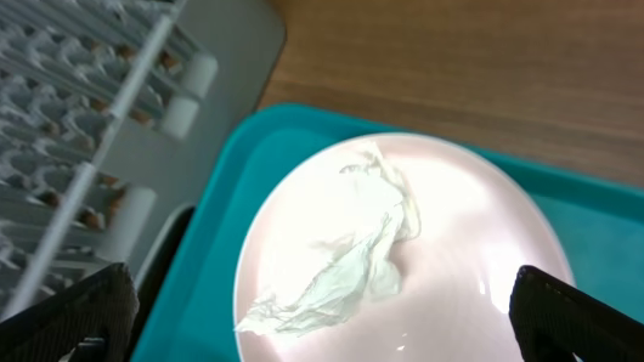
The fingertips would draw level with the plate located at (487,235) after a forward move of 4.3 inches.
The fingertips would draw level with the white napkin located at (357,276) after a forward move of 4.3 inches.
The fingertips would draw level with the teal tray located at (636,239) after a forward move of 3.7 inches.
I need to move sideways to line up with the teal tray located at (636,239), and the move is 6.4 inches right.
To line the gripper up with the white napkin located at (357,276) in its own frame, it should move 0.8 inches right and 3.9 inches down.
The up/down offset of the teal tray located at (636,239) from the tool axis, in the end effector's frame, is 2.4 inches down.
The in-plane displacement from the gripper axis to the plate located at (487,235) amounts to 3.7 inches right and 2.7 inches down.
